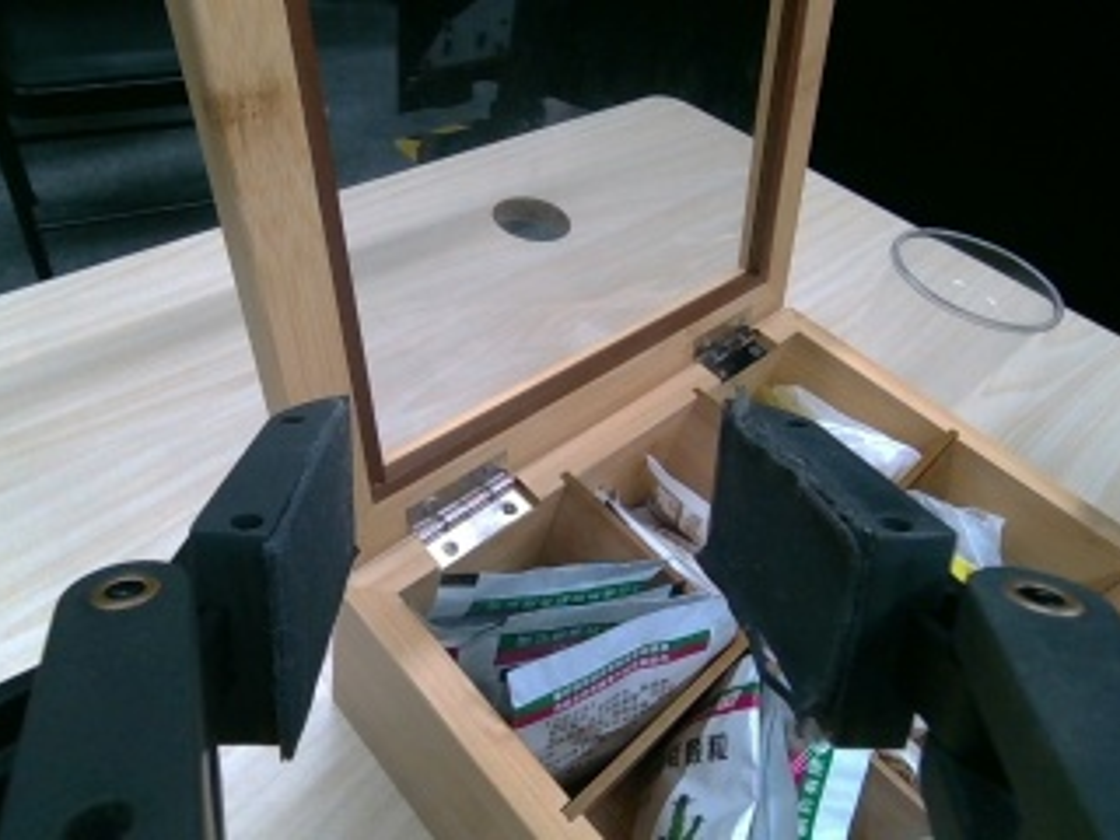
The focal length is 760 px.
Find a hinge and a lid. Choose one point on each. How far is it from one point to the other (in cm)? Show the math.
Hinge: pixel (481, 502), depth ≈ 22.8 cm
Lid: pixel (491, 288), depth ≈ 21.4 cm
Difference in the image plane ≈ 6.2 cm
Depth difference = 22.8 − 21.4 = 1.4 cm
Total distance = √(difference in the image plane² + depth difference²) = √(6.2² + 1.4²) = 6.4 cm
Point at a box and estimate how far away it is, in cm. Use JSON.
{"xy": [491, 449], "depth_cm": 22.9}
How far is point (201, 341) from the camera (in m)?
0.36
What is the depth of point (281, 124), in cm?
14.8
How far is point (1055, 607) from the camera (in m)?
0.07
